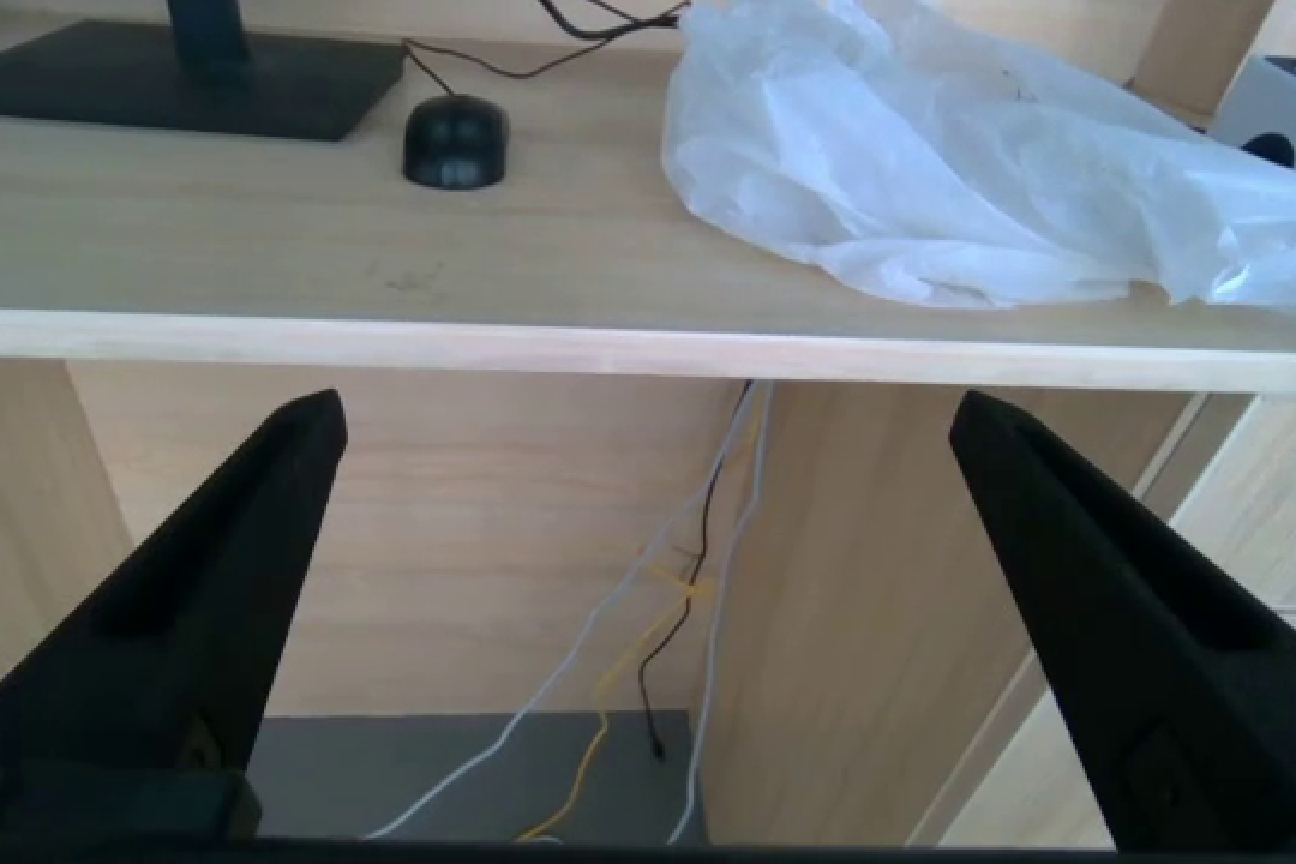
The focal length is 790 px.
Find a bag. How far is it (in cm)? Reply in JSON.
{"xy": [894, 145], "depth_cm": 30.2}
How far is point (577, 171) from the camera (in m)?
0.414
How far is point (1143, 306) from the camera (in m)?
0.316
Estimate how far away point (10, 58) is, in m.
0.463
